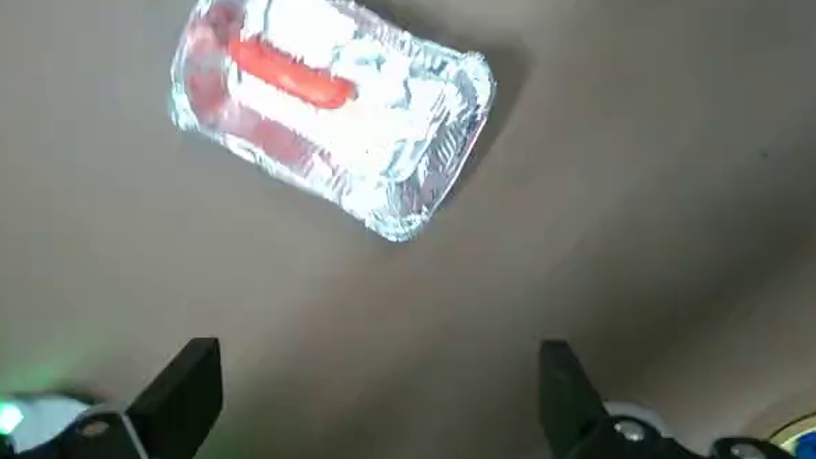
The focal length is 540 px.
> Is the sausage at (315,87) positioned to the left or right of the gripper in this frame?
left
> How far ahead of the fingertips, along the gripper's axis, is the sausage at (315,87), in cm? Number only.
28.5
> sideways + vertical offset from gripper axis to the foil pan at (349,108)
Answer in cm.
left: 4.7; up: 6.6
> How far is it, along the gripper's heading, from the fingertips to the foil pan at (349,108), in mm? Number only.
290
